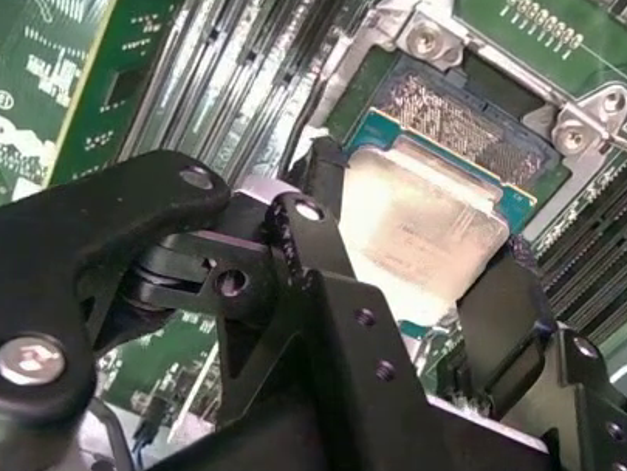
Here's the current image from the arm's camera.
camera to the spot at <124, 338> distance pls
I need it in meters. Tell me briefly.
Answer: 0.097 m, roughly.
camera to the spot at <373, 275> distance pls
I need it in meters. Tell me briefly.
Answer: 0.152 m, roughly.
camera to the spot at <256, 250> distance pls
I need it in meters. Tell me briefly.
Answer: 0.106 m, roughly.
camera to the spot at <143, 0> distance pls
I need it in meters. Tell me briefly.
Answer: 0.134 m, roughly.
